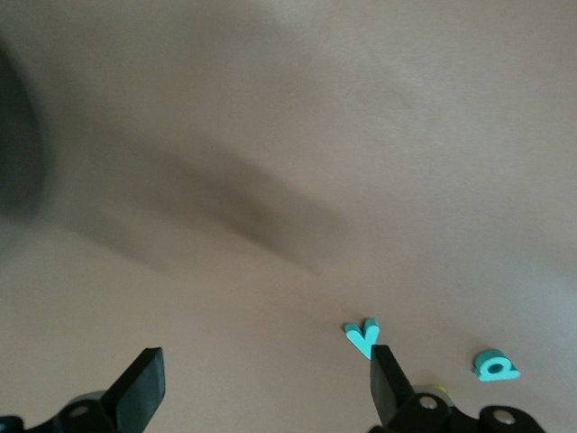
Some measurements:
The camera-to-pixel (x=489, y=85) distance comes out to 7.3 inches.
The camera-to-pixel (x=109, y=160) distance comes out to 7.8 inches.
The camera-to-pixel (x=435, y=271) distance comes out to 9.3 inches.
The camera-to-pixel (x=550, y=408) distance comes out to 11.8 inches.
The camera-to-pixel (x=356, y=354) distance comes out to 10.5 inches.
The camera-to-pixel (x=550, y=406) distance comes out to 11.7 inches.
